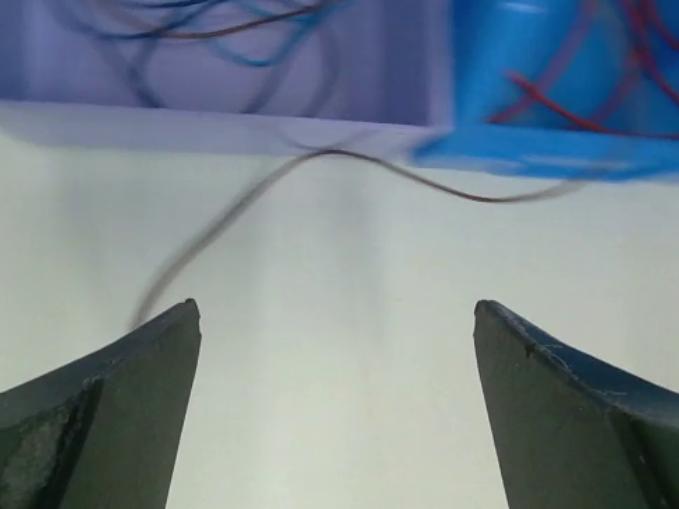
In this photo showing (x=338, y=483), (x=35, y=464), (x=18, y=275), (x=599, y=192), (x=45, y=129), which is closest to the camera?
(x=35, y=464)

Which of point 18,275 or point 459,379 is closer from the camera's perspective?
point 18,275

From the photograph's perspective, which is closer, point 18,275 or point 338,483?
point 18,275

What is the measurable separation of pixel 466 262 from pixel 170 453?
188 millimetres

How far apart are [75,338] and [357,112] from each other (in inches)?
6.57

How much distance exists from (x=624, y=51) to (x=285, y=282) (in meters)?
0.224

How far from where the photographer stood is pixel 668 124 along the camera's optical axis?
274mm

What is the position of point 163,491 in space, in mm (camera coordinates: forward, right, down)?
(121, -39, 52)

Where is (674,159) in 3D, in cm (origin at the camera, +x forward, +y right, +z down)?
(24.5, 15.3, -4.4)

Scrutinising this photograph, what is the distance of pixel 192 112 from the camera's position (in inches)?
7.25

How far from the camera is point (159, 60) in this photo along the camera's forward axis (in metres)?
0.248

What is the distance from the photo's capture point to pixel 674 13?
0.889ft

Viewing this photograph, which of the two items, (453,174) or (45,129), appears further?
(453,174)

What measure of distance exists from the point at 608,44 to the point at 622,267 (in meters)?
0.123

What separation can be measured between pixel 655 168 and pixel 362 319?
0.509ft

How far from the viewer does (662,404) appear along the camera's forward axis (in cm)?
7.9

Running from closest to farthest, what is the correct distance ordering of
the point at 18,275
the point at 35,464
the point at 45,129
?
the point at 35,464
the point at 45,129
the point at 18,275

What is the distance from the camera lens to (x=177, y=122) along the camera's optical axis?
0.193 meters

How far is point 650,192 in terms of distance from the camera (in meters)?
0.299

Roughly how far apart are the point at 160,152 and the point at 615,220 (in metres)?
0.238

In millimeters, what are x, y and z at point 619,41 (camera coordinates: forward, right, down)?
(295, 155, -118)

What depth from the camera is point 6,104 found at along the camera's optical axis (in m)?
0.171

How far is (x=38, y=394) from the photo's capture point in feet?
0.280
